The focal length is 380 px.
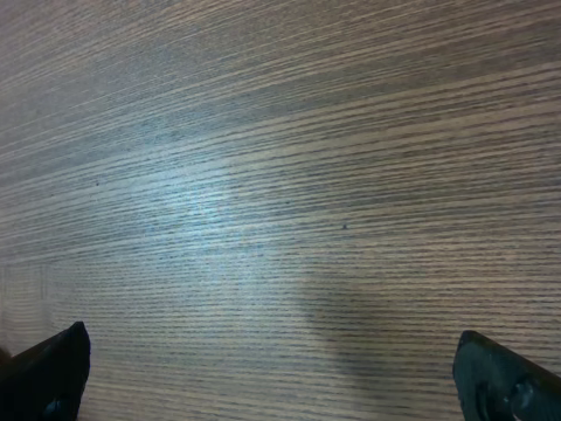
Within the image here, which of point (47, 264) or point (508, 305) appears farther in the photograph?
point (47, 264)

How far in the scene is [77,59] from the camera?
203 millimetres

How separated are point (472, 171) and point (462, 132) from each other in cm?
1.4

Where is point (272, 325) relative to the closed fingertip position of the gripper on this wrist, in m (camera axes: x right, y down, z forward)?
(-0.001, 0.012, 0.058)

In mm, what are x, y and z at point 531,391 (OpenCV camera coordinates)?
(45, 33, 69)

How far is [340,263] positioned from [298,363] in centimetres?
4.3

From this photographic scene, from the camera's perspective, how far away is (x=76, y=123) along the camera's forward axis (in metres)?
0.20

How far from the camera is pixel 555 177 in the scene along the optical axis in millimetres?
119

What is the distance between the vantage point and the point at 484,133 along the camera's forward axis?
127mm

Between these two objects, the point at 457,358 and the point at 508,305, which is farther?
the point at 508,305

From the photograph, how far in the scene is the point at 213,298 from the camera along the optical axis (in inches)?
6.46

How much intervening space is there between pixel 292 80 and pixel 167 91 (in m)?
0.06

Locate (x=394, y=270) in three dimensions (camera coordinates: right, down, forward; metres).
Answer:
(0.041, 0.022, 0.136)

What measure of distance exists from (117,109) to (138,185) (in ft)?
0.14

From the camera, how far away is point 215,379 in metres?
0.16

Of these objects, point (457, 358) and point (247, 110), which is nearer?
point (457, 358)

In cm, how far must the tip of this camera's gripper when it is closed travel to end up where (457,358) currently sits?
4.7

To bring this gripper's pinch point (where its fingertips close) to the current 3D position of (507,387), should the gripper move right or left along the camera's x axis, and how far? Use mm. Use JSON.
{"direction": "right", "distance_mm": 47}

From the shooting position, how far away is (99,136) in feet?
0.64

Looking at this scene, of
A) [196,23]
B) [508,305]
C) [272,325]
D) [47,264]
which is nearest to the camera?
[508,305]

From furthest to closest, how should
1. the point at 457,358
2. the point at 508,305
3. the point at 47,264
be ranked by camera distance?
the point at 47,264
the point at 508,305
the point at 457,358

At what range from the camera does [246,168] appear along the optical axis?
161mm

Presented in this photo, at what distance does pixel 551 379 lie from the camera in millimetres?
69

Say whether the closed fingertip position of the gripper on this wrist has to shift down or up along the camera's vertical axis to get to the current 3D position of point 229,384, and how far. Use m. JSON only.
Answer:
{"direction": "down", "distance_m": 0.039}

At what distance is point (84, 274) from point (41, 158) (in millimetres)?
73

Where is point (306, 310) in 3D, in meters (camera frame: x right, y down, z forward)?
(0.010, 0.039, 0.148)
